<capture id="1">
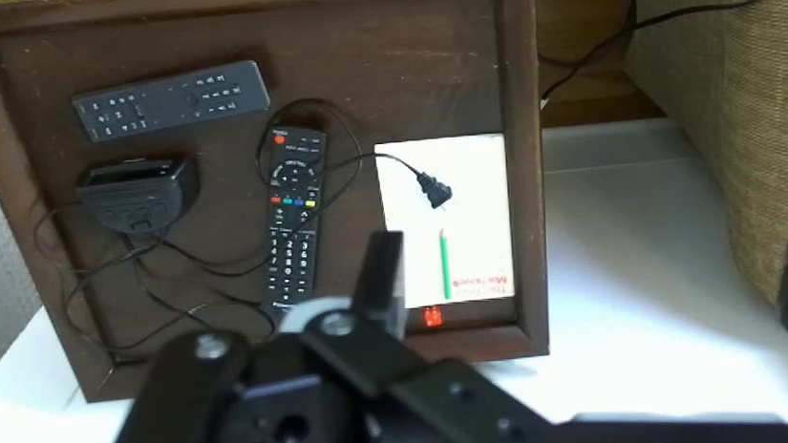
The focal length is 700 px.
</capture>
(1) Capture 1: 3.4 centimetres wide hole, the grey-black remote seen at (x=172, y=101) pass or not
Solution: No.
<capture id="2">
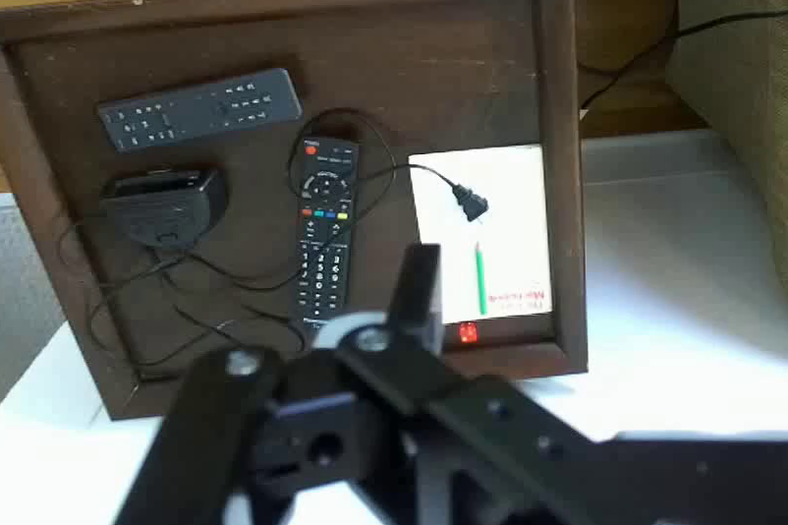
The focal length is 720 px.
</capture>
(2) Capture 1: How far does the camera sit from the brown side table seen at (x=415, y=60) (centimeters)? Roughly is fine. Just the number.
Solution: 63
